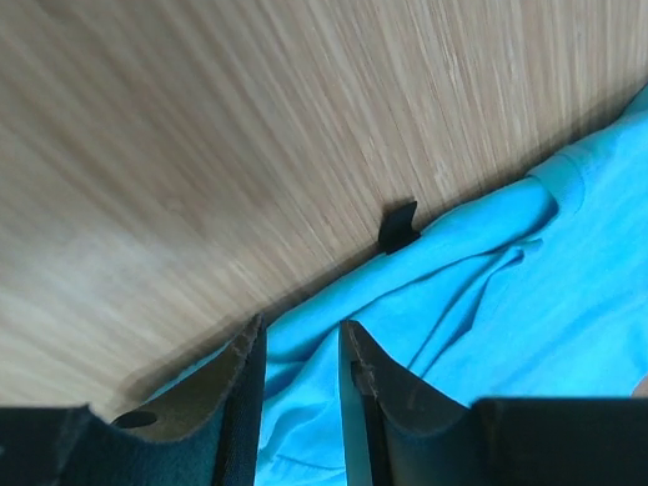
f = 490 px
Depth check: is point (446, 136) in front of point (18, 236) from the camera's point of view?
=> No
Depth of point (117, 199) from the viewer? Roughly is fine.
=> 14 cm
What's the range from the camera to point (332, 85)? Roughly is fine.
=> 15 cm
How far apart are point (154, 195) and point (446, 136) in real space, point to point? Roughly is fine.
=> 11 cm
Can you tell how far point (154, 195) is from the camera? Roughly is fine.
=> 14 cm
